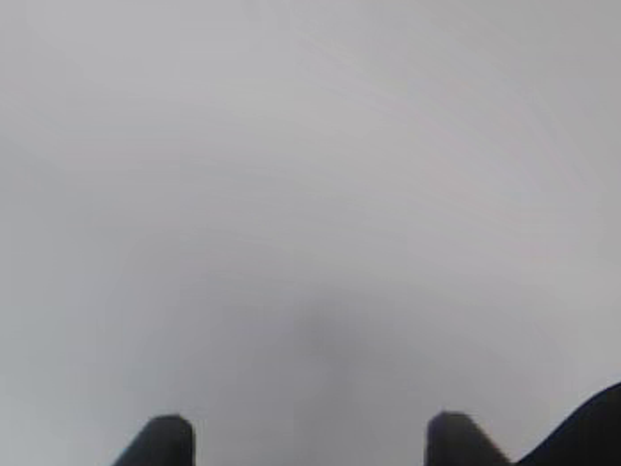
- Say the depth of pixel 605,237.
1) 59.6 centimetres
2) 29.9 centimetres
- 2) 29.9 centimetres
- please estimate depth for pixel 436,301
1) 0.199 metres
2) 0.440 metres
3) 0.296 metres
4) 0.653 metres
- 3) 0.296 metres
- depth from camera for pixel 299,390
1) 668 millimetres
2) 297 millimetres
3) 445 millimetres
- 2) 297 millimetres
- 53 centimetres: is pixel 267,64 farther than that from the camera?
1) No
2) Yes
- 1) No
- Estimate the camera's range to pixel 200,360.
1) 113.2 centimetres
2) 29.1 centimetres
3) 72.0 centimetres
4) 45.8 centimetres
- 2) 29.1 centimetres
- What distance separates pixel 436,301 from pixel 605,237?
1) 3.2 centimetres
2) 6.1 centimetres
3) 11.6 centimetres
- 2) 6.1 centimetres
